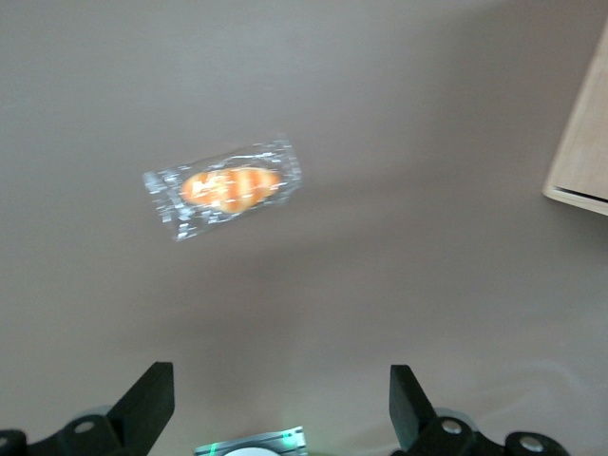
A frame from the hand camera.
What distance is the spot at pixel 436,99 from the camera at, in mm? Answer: Approximately 485 mm.
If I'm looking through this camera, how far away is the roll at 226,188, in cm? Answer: Roughly 47.8 cm from the viewpoint.
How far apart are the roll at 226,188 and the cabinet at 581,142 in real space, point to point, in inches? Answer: 19.2 in
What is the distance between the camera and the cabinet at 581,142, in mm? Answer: Somewhere near 503 mm.
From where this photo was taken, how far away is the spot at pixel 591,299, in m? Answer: Close to 0.614 m.
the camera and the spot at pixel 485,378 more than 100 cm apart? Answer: no
